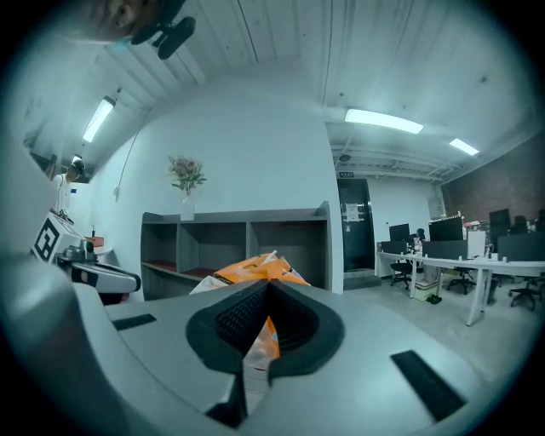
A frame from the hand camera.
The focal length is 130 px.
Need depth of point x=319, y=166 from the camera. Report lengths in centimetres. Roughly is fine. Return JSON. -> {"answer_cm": 54}
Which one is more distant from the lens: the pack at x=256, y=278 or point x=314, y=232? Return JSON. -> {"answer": "point x=314, y=232"}
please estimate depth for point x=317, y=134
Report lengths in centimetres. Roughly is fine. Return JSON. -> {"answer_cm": 57}
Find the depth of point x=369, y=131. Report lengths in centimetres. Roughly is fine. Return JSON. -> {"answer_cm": 165}
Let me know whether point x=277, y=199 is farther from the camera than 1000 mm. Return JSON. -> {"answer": false}
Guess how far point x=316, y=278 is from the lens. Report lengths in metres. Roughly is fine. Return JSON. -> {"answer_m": 0.47}
